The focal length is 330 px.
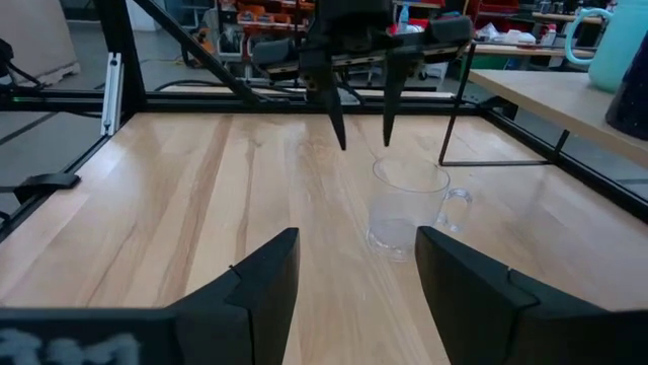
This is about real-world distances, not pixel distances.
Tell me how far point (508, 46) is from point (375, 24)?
277.9 centimetres

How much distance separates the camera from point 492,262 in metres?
0.08

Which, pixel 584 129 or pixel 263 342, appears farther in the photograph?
pixel 584 129

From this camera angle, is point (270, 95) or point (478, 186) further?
point (270, 95)

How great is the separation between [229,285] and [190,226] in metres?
0.31

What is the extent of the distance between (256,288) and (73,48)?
4.58 m

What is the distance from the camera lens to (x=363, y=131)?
0.61 m

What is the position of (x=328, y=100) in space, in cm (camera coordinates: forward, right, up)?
(28.7, 0.3, 7.3)

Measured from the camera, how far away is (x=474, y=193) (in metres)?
0.45

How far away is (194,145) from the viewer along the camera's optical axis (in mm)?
516

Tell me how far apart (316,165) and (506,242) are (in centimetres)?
26.3

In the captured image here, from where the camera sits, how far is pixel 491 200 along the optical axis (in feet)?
1.42

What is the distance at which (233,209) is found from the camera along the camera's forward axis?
0.38 metres

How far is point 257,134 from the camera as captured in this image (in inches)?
22.34

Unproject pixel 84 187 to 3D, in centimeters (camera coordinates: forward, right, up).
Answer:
(39.8, -29.5, -0.4)

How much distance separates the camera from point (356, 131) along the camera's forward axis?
0.61m
